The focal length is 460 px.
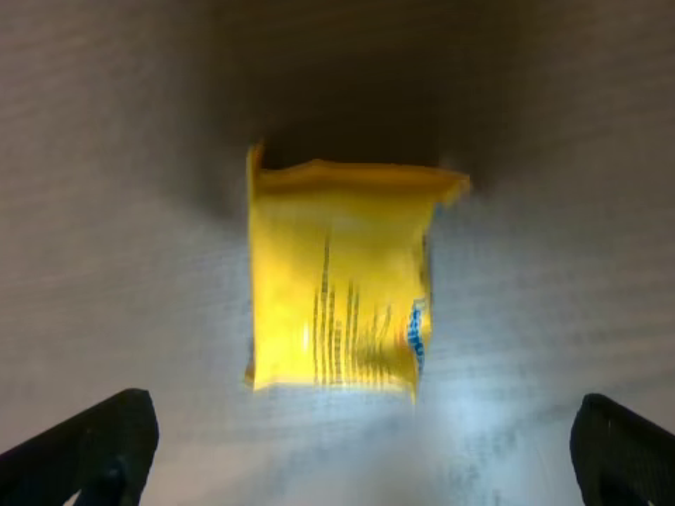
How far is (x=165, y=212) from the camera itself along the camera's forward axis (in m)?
0.145

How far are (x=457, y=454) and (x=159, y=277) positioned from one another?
123 millimetres

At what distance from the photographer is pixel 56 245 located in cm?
15.2

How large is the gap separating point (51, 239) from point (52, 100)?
0.044 meters

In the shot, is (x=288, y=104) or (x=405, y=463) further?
(x=405, y=463)

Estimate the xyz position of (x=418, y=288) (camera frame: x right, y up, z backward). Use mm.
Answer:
(21, -9, -118)

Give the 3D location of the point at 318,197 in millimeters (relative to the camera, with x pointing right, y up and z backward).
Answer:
(-5, 14, -117)

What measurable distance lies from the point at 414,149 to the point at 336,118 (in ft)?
0.079

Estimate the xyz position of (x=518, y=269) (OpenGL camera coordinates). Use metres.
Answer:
(0.057, -0.005, -0.141)

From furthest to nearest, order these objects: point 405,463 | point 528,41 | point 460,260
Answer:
point 405,463 → point 460,260 → point 528,41

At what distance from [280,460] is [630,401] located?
0.128m

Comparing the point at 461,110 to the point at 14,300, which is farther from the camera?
the point at 14,300

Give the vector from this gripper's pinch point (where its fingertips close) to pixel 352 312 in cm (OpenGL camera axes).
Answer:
(0.0, 1.8, -2.4)

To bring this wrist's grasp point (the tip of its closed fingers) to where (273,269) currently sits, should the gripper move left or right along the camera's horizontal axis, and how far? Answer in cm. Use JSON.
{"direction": "left", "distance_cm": 2.0}

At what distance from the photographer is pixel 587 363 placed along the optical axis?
0.150 m

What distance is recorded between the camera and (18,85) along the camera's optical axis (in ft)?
0.450

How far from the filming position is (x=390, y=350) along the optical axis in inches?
4.86

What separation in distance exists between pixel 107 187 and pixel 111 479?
0.091 meters

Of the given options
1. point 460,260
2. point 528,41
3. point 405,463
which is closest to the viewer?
point 528,41

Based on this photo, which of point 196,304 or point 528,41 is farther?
point 196,304

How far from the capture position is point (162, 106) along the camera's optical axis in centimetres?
13.5

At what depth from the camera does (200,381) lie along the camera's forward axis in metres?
0.164

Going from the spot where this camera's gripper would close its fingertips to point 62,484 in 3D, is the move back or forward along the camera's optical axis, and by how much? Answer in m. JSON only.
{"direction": "back", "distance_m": 0.025}

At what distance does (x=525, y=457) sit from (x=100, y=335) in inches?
6.23

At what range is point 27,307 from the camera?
16.1 cm

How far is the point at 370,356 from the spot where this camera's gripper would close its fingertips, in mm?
29

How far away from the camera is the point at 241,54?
0.129 meters
